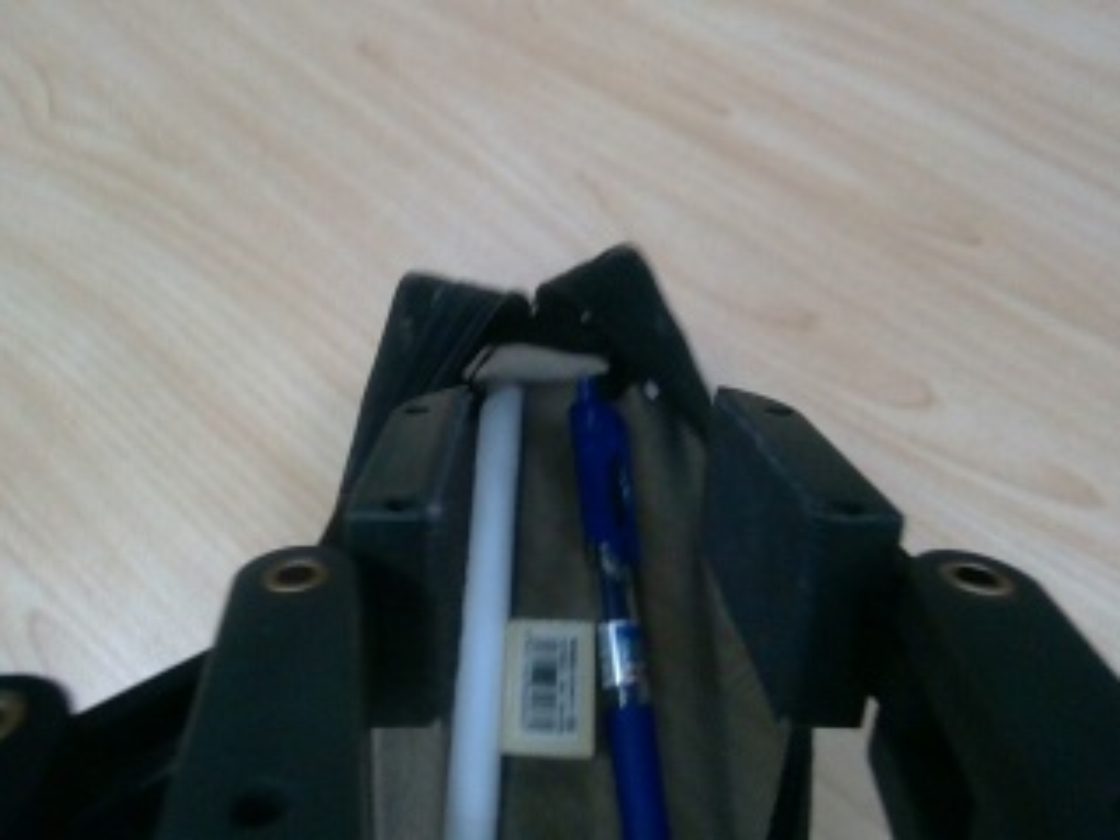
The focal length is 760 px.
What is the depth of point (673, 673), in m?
0.20
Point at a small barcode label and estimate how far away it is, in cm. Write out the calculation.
Pixel: (554, 687)
Edges: (547, 621), (547, 757)
Apparent size = 757 - 621 = 136 px
True size ~ 3.2 cm
Depth = focal length * true size / apparent size = 760 * 3.2 / 136 = 17.9 cm
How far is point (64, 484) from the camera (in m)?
0.23
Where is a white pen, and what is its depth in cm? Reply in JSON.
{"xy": [488, 579], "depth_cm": 19.9}
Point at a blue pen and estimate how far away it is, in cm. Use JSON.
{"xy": [614, 579], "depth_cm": 20.3}
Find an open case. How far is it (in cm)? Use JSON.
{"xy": [544, 334], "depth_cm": 19.8}
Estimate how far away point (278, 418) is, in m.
0.24
